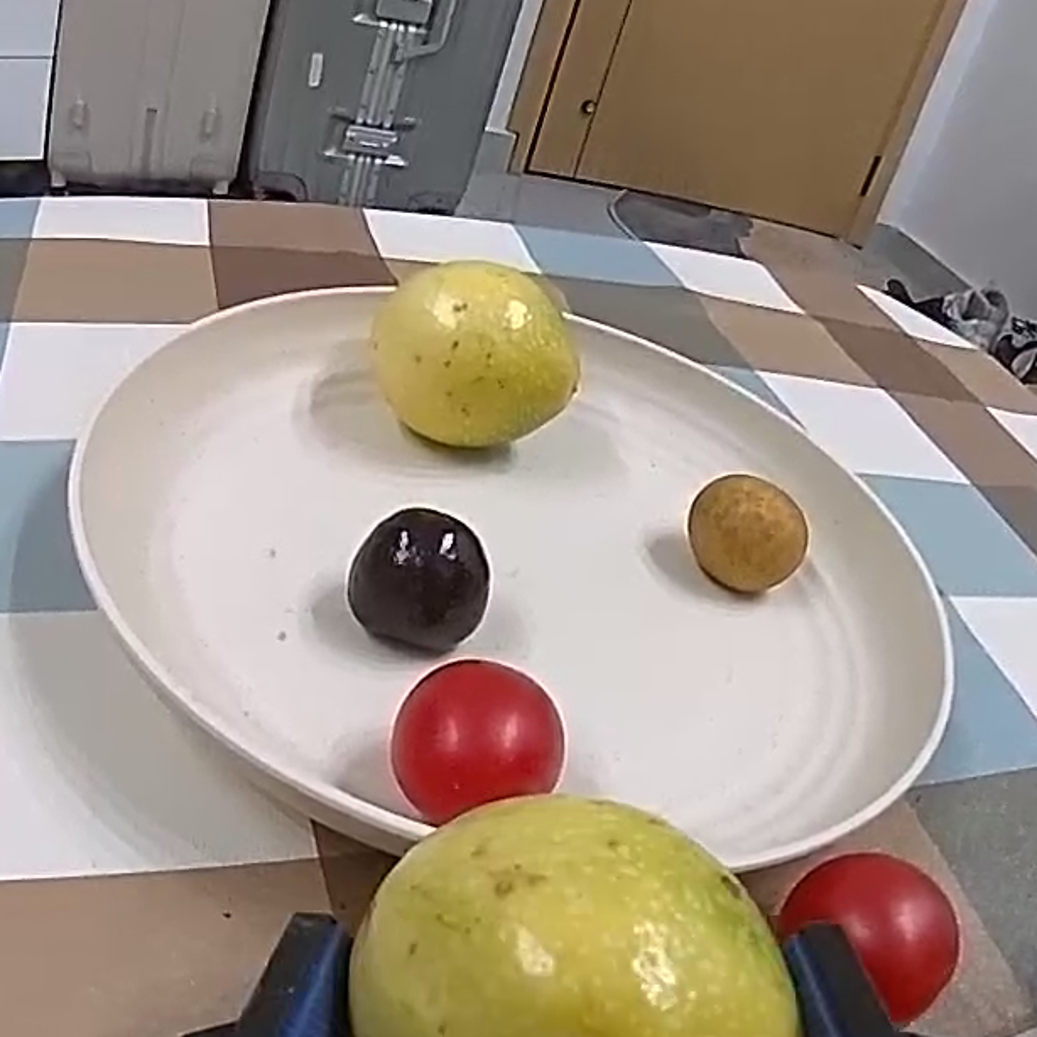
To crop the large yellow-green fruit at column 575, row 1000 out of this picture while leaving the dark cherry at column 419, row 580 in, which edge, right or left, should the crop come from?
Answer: right
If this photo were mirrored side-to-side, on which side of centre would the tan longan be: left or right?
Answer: left
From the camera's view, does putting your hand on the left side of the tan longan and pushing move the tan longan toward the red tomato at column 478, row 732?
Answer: no
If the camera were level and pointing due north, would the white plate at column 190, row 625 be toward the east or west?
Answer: west
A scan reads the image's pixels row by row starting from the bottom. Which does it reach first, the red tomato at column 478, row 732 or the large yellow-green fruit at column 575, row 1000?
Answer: the large yellow-green fruit
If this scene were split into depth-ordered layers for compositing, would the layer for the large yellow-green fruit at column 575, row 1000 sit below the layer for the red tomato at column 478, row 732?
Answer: no
